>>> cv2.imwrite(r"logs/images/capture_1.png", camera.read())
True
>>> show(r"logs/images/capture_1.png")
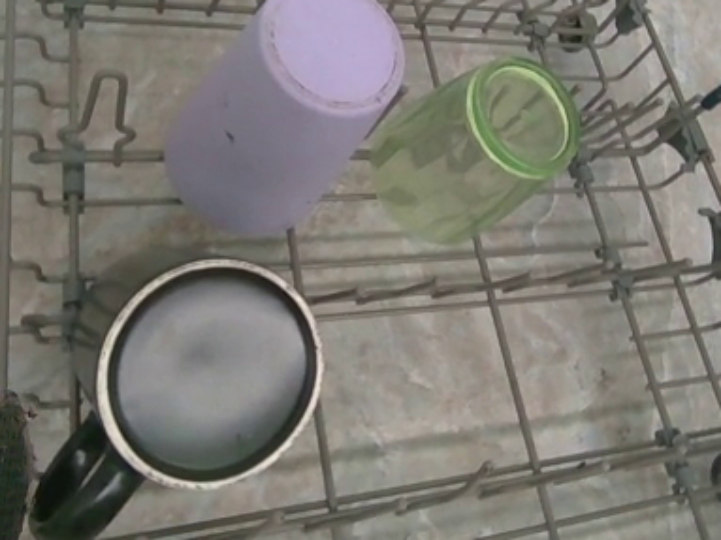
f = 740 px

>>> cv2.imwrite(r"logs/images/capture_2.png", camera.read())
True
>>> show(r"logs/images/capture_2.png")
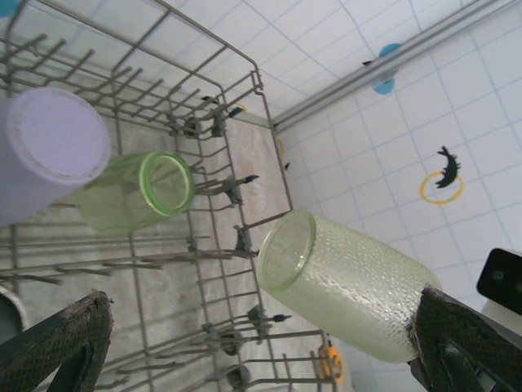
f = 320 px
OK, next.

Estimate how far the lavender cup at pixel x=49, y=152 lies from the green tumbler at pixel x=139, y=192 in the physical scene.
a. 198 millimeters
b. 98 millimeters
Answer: b
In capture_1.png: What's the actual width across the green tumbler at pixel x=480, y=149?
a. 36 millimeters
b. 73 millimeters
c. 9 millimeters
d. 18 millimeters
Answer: b
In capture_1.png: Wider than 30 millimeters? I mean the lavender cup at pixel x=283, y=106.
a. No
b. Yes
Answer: b
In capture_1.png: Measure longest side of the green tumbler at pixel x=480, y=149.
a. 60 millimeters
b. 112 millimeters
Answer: b
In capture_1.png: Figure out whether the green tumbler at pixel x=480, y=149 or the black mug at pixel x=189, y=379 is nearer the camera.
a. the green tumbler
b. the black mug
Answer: b
